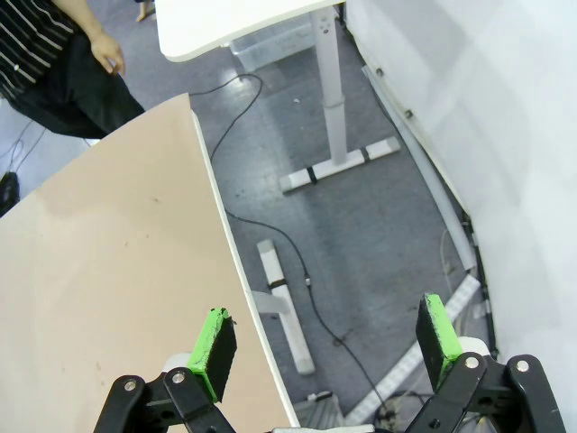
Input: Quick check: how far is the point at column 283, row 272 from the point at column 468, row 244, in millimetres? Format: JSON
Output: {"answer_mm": 684}
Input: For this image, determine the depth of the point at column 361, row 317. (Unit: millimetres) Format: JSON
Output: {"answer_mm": 1111}
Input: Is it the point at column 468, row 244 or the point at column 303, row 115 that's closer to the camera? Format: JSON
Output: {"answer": "point at column 468, row 244"}
